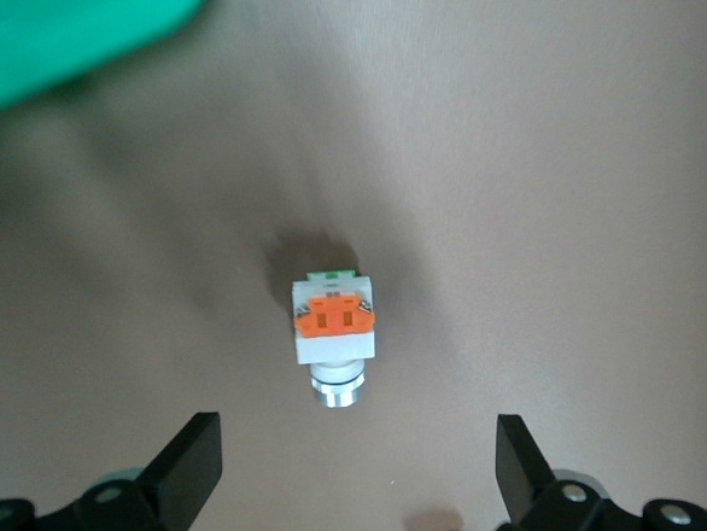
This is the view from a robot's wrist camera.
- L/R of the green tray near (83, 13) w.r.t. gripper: Left
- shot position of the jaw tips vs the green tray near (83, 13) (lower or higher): Lower
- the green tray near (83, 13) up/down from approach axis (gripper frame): 0.15 meters up
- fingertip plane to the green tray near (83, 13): 0.02 meters
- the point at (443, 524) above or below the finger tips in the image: Below
